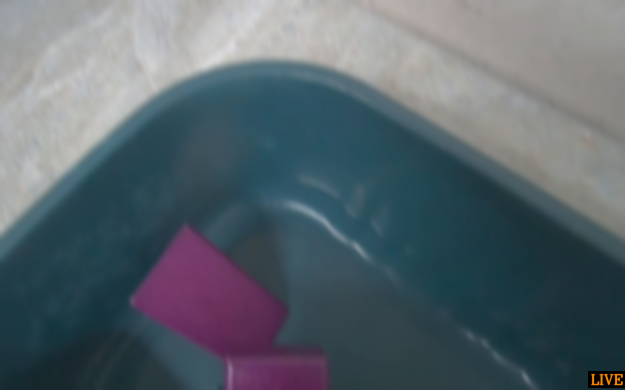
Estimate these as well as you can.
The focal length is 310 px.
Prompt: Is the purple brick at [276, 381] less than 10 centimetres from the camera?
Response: yes

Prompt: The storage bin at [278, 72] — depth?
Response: 10.8 centimetres

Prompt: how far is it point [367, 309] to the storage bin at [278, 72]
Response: 9.6 centimetres

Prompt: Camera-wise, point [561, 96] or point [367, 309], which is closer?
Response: point [367, 309]

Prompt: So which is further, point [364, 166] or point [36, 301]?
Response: point [364, 166]

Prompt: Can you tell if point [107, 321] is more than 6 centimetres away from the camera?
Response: yes

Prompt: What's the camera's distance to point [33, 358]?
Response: 8.6 centimetres

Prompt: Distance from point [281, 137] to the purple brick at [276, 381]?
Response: 8.7 centimetres

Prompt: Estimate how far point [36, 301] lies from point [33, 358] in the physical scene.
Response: 2.0 centimetres

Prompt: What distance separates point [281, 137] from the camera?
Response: 13.2 centimetres

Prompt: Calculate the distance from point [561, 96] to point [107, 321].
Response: 24.6 centimetres

